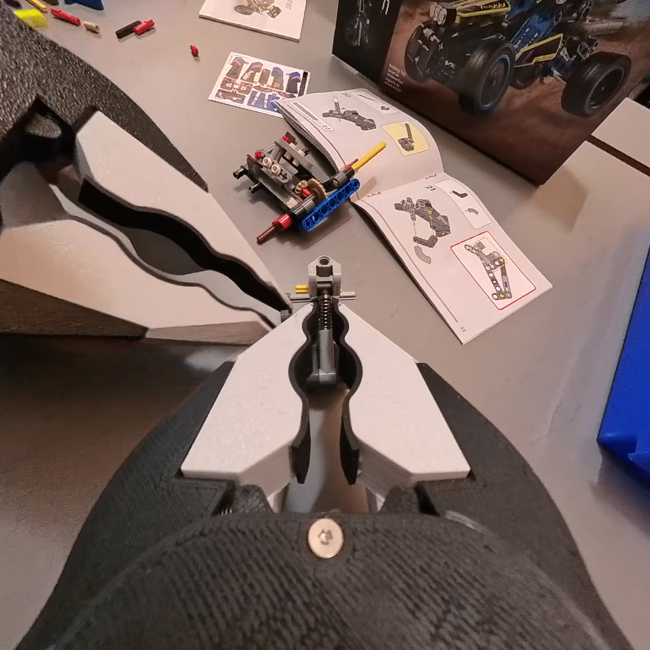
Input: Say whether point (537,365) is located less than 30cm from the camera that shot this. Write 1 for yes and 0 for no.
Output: 1
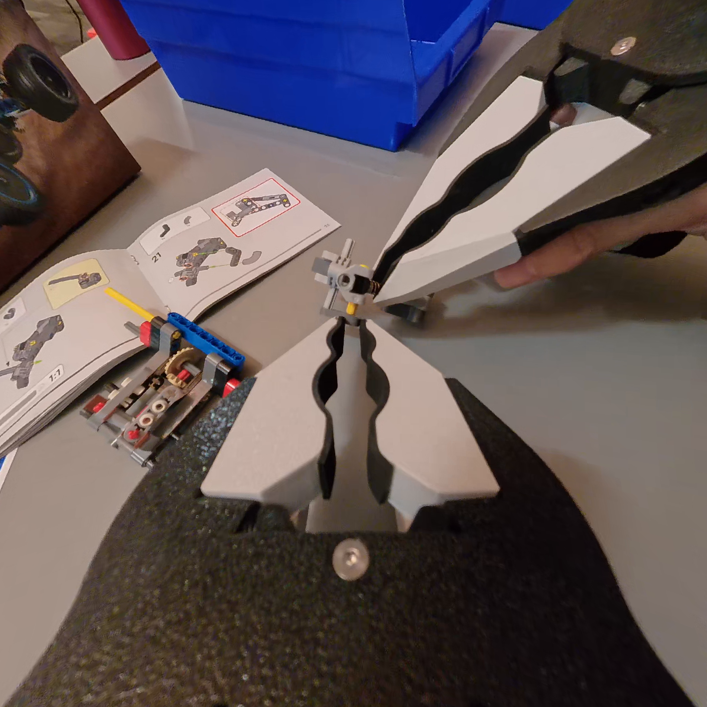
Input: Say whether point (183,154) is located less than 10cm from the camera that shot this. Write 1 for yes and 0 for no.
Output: 0
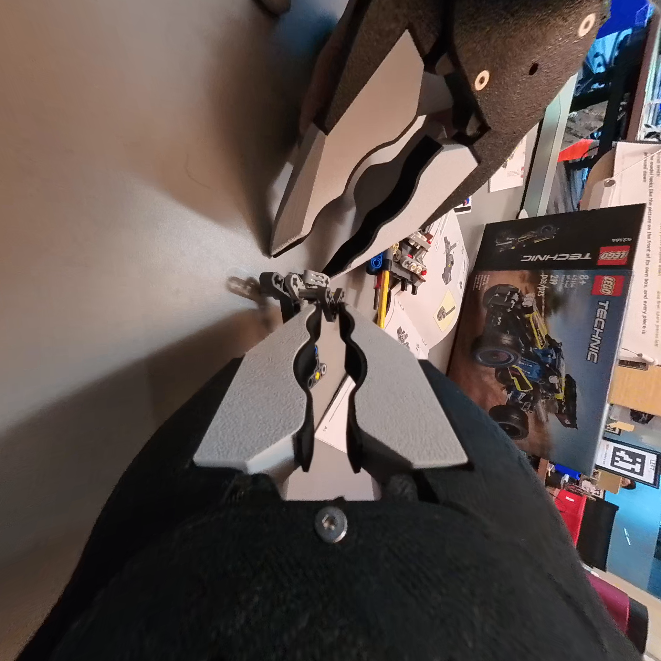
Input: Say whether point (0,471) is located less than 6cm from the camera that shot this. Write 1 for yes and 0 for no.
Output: 0
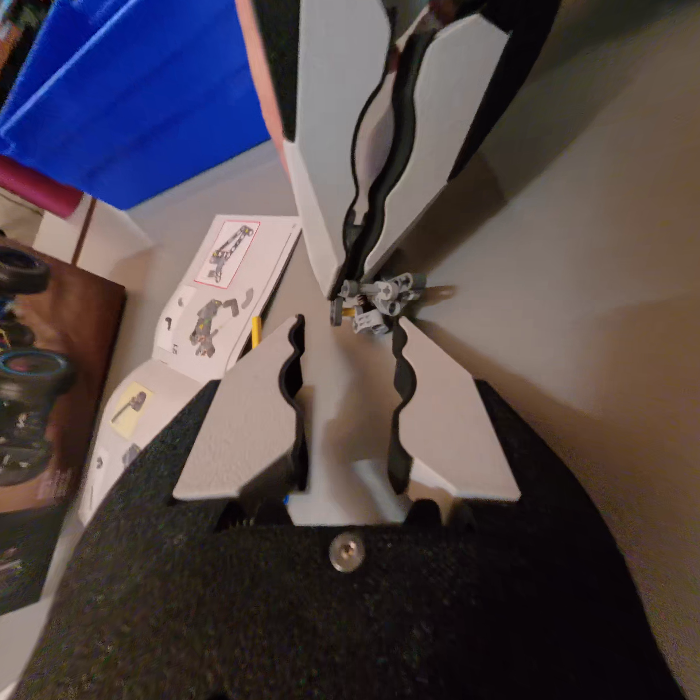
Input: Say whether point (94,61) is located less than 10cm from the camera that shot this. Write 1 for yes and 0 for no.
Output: 0
